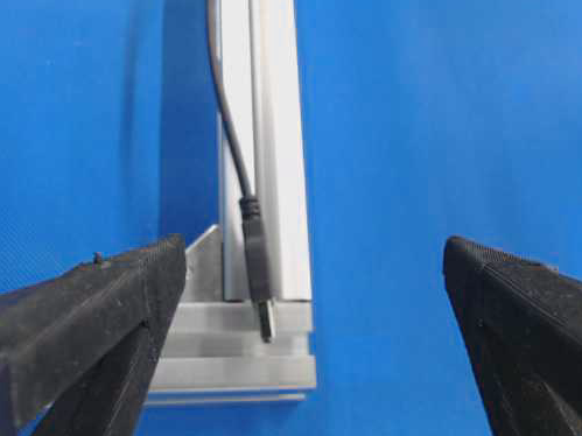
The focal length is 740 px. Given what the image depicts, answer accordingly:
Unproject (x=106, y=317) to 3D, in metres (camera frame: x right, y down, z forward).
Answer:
(-0.027, 0.015, 0.109)

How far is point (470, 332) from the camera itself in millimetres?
137

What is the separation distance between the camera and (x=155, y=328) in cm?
13.8

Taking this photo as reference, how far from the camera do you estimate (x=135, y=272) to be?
12.3 cm

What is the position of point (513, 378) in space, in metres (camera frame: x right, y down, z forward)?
(0.037, 0.027, 0.122)

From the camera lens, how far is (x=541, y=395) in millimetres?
116

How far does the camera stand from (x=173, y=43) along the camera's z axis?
1.063ft

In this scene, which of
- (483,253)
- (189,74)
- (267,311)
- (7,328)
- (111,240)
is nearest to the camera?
(7,328)

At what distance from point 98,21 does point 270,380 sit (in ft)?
0.570

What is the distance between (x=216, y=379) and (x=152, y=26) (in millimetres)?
162

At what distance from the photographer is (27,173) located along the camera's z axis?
0.946 ft

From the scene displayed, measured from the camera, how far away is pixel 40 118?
299 millimetres

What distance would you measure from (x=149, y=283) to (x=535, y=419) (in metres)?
0.068

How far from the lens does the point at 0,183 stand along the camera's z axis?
0.935ft

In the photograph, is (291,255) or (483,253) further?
(291,255)

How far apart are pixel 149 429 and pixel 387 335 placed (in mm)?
97

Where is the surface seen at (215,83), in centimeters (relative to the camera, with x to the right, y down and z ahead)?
(-2.9, -5.2, 29.0)

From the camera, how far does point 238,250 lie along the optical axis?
26.3 centimetres

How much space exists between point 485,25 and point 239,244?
183 mm

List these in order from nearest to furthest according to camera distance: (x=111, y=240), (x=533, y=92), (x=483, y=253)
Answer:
1. (x=483, y=253)
2. (x=111, y=240)
3. (x=533, y=92)

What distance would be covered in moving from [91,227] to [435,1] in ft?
0.652

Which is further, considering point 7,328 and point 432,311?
point 432,311

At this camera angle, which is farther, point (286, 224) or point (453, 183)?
point (453, 183)
